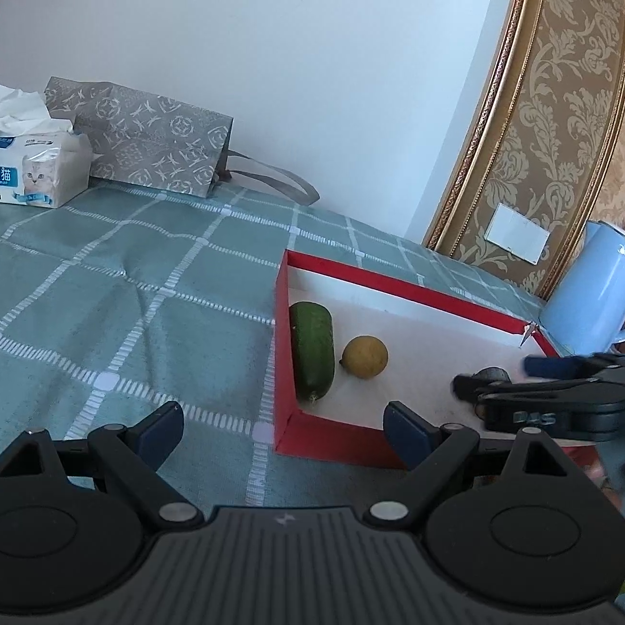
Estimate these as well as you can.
How wide does the hand have to open to take the green cucumber? -> 1.0 inches.
Depth reading at the grey patterned bag? -> 16.3 inches.
Could you figure out which of the yellow lemon and the tissue pack is farther away? -> The tissue pack.
